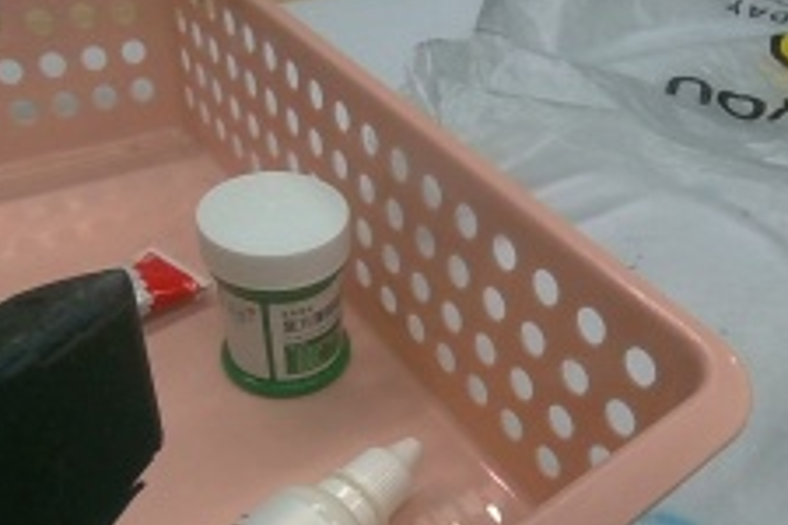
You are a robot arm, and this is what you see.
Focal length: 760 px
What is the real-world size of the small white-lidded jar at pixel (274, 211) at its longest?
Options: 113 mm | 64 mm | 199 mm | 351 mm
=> 64 mm
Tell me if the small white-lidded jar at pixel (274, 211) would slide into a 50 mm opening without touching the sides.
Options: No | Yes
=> Yes
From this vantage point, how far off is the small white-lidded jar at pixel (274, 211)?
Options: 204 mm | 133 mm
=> 204 mm
